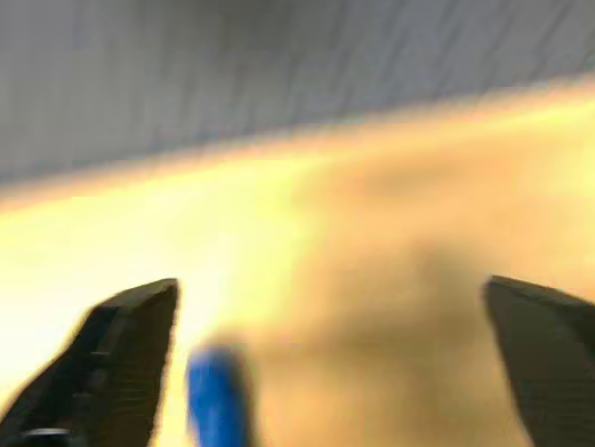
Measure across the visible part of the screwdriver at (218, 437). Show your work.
True size ≈ 2.2 cm
Opposite edges: (195, 440), (253, 433)
Size in pixels = √((253 - 195)² + (440 - 433)²) = 58 px
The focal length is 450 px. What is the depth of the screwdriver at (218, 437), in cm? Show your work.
Depth = focal length · true size / size in pixels = 450 · 2.2 / 58 = 17.1 cm
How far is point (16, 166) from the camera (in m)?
0.25
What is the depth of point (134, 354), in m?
0.07
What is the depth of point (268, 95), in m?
0.23
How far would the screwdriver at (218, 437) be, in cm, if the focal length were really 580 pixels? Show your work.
Depth = focal length · true size / size in pixels = 580 · 2.2 / 58 = 22.0 cm
